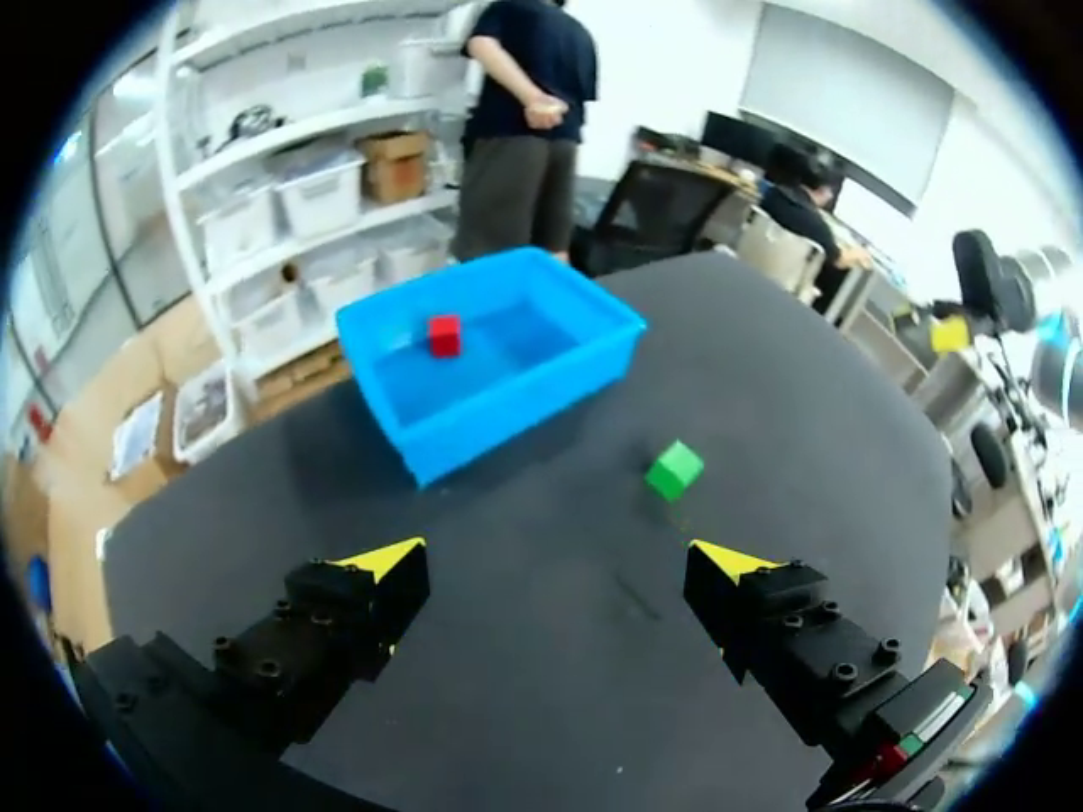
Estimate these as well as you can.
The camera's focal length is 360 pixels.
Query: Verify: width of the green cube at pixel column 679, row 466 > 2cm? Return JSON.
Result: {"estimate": true}
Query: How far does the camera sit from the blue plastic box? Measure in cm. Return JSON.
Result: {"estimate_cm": 37.4}
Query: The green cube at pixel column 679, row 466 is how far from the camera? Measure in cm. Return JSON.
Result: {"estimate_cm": 26.0}
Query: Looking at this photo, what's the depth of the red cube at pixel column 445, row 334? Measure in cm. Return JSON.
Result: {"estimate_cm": 31.5}
